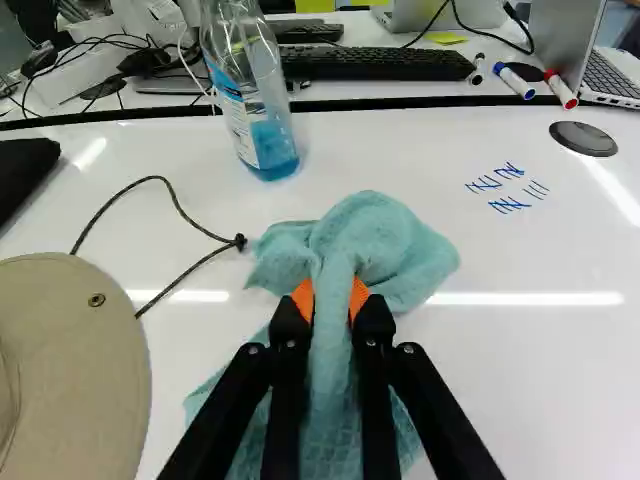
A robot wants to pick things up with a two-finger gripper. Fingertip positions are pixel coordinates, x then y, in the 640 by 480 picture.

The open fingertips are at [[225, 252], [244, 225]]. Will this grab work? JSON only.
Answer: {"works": false, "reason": "off_balance"}

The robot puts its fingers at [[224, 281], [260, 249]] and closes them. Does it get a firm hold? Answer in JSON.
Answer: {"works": false, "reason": "misses"}

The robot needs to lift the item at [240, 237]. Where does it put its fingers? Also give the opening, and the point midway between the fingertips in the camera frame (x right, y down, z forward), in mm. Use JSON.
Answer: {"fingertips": [[171, 221], [194, 205]], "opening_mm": 29, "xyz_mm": [-160, -40, 262]}

